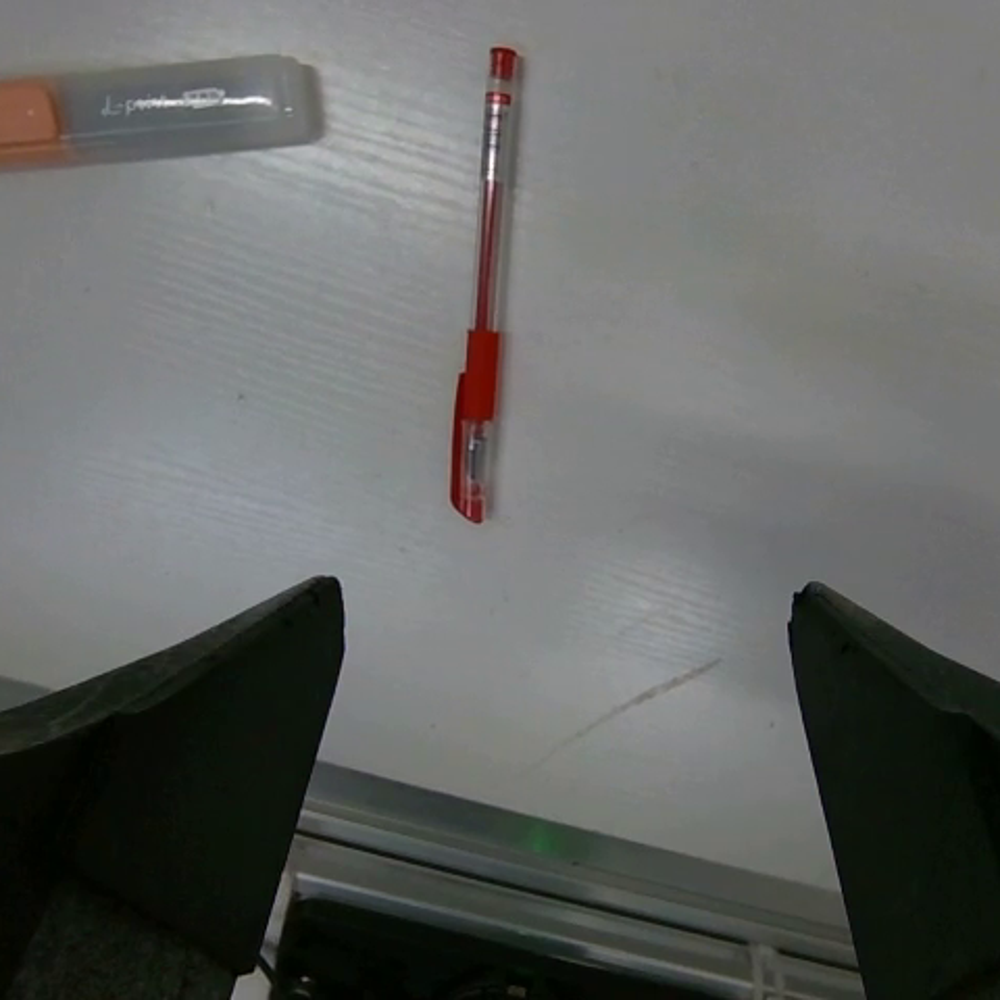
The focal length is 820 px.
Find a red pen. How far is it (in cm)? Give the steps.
Pixel: (478, 384)
Edges: (468, 517), (500, 49)
Size in pixels = √((500 − 468)² + (517 − 49)²) = 469 px
True size ≈ 14.7 cm
Depth = focal length × true size / size in pixels = 820 × 14.7 / 469 = 25.7 cm
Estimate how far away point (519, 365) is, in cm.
27.4
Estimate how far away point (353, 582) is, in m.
0.299
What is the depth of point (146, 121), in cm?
25.1
